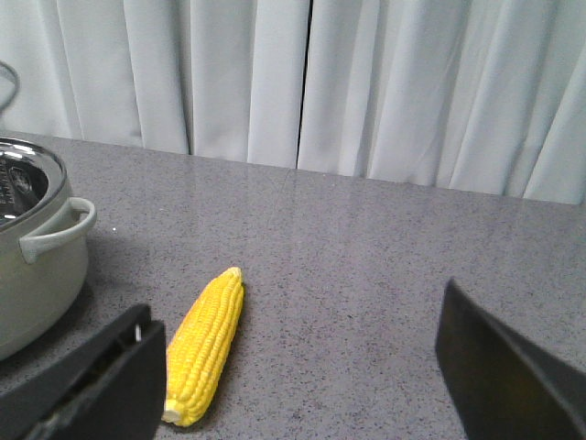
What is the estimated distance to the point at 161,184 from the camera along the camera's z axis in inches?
27.98

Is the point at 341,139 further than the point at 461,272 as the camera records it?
Yes

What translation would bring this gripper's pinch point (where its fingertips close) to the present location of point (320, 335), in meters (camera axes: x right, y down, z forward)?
(0.028, 0.095, 0.338)

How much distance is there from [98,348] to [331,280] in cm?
45.4

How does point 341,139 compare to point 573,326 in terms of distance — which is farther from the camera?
point 341,139

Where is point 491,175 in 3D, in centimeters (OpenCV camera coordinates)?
(33.2, -5.6, 74.9)

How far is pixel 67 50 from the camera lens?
0.754m

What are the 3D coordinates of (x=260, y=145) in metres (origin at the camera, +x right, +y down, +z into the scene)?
(-0.052, -0.112, 0.789)

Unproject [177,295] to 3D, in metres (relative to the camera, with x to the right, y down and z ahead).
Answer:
(-0.123, 0.093, 0.491)

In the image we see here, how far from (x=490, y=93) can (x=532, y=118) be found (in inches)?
3.32

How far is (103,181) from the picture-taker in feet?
2.323

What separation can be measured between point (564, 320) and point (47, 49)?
0.853 meters

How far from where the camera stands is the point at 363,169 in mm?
791

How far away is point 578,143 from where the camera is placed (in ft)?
2.299

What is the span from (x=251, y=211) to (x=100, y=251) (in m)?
0.211

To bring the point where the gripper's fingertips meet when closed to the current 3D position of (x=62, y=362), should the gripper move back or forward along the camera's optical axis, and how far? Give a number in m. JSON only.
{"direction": "back", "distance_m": 0.031}

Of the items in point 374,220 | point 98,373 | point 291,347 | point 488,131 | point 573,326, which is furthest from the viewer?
point 488,131

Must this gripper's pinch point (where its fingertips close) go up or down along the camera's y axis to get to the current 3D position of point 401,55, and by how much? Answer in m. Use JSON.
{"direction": "up", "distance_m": 0.259}

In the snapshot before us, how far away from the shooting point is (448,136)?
73.9 centimetres

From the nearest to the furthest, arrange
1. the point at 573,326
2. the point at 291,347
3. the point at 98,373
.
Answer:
the point at 98,373 < the point at 291,347 < the point at 573,326

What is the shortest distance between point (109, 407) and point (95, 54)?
784 millimetres

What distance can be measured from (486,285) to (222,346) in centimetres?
33.6

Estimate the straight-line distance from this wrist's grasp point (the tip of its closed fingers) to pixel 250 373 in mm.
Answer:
318

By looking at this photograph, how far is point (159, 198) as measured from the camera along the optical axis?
673 millimetres

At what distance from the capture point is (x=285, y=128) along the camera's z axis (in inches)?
30.11

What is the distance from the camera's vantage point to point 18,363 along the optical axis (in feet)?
1.314

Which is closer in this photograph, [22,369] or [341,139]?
[22,369]
